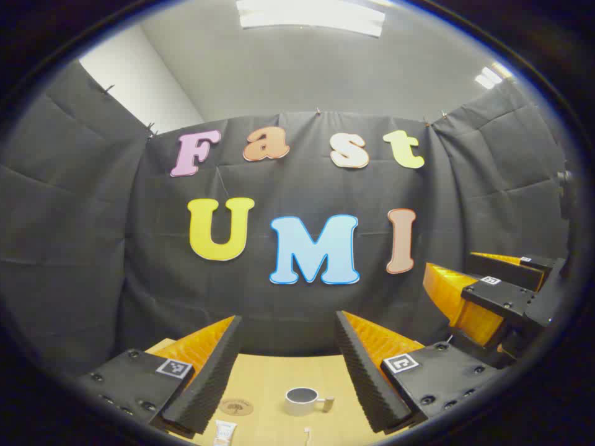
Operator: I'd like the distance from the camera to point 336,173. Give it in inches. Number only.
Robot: 44.1
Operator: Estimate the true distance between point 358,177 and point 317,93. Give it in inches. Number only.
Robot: 100.9
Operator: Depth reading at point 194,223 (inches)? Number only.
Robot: 40.0
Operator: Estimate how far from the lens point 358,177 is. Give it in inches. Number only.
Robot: 43.4
